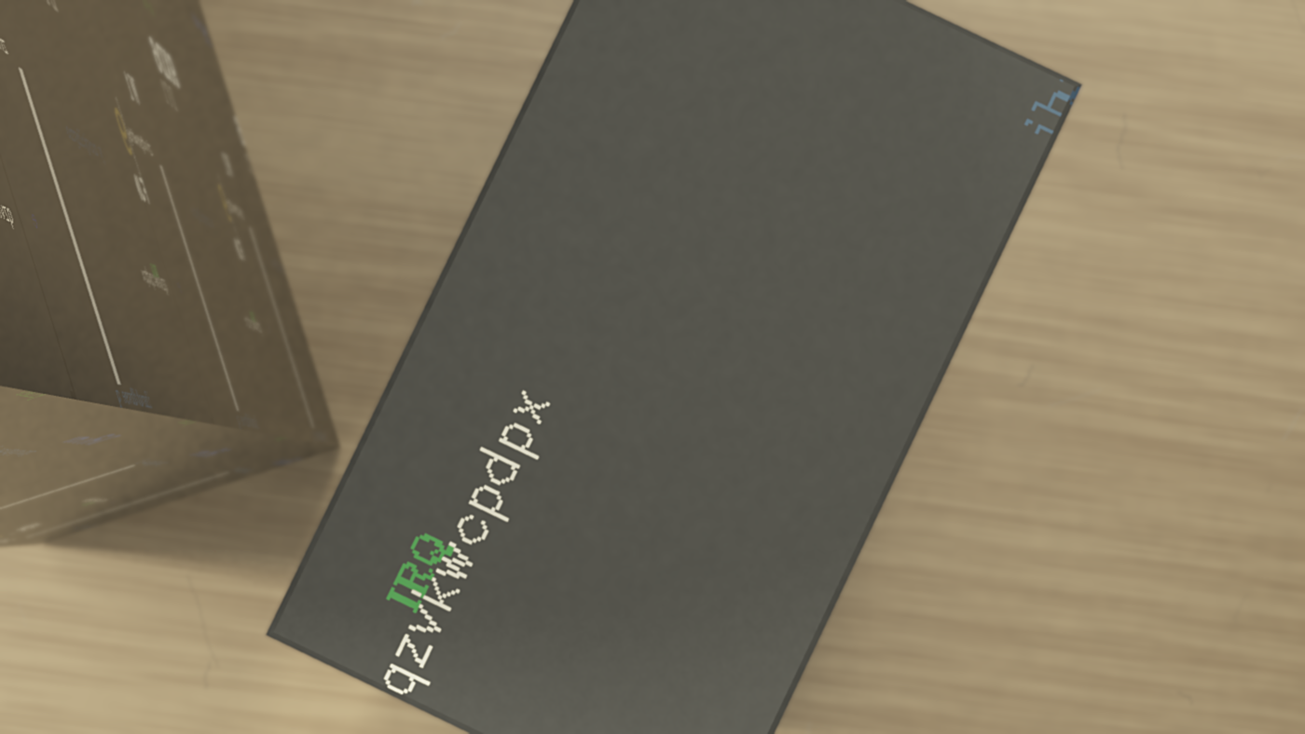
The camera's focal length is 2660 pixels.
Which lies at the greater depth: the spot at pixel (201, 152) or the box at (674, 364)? the spot at pixel (201, 152)
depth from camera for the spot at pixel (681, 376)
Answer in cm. 29.6 centimetres
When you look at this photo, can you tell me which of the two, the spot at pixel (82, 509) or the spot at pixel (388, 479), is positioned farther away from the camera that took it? the spot at pixel (82, 509)
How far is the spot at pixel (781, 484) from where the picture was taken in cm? 29.6 centimetres
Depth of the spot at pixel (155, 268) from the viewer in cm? 33.1 centimetres
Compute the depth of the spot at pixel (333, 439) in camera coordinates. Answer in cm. 46.9 centimetres
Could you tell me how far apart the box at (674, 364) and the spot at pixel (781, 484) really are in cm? 1.8 centimetres
